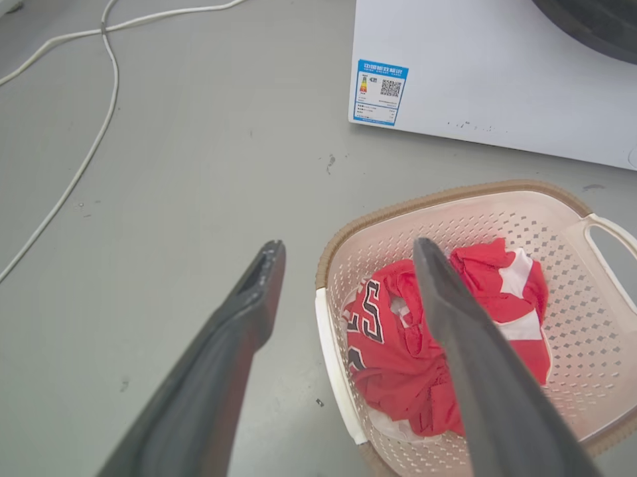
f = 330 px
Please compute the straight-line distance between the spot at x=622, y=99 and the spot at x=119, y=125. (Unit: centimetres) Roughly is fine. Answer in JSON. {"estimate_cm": 79}
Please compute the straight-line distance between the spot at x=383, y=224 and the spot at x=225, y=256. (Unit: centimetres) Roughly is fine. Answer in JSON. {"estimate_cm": 25}
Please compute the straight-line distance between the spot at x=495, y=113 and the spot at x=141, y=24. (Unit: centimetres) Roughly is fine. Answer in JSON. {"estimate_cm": 78}
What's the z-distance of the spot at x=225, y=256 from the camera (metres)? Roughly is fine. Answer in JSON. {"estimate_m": 0.48}
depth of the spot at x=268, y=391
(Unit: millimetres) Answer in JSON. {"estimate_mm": 395}
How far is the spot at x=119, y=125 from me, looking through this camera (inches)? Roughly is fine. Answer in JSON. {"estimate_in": 24}
